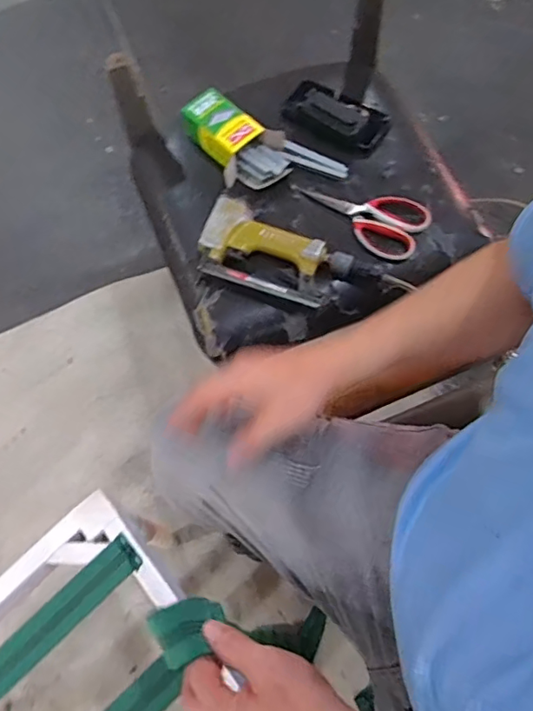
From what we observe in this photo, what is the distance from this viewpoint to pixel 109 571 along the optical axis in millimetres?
654

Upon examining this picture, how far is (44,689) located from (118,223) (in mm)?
1007

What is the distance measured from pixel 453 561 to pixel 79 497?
926mm

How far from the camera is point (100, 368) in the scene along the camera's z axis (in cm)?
123.2

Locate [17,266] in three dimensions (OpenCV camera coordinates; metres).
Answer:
(-0.649, -0.232, 1.413)

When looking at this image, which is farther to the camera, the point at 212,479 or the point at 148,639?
the point at 148,639

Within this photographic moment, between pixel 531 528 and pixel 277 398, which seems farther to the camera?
pixel 277 398

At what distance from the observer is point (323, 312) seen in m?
0.741

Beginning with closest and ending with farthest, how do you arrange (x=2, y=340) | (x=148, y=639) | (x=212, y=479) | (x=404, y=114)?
(x=212, y=479) → (x=404, y=114) → (x=148, y=639) → (x=2, y=340)

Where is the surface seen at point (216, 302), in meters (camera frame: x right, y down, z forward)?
(-0.068, -0.073, 0.743)

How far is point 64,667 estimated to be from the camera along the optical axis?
1004mm

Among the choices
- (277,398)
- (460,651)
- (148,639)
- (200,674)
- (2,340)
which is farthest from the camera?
(2,340)

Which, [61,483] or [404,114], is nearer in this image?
[404,114]

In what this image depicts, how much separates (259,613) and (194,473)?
54.0 cm

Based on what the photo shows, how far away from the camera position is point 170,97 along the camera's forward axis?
1700 millimetres

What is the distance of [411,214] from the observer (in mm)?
775

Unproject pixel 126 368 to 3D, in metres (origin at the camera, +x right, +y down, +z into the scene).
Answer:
(-0.320, 0.029, 1.236)

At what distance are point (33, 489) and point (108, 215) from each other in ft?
2.219

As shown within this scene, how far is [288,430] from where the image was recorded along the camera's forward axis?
529 millimetres

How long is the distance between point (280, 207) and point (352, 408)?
0.348 metres

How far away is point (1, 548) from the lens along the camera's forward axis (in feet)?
3.593

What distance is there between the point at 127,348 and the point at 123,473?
293mm

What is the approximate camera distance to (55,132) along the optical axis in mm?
1548
